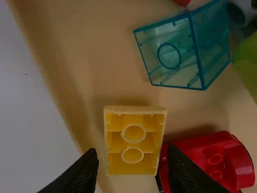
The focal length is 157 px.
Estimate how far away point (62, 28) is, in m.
0.084
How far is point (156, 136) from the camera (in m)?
0.090
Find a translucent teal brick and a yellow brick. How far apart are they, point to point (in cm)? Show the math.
Translucent teal brick: pixel (172, 57), depth ≈ 7.4 cm
Yellow brick: pixel (134, 160), depth ≈ 9.2 cm
Gap across the image ≈ 5.9 cm
Depth gap = 9.2 − 7.4 = 1.8 cm
Distance = √(gap across the image² + depth gap²) = √(5.9² + 1.8²) = 6.2 cm
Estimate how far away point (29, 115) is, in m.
0.113
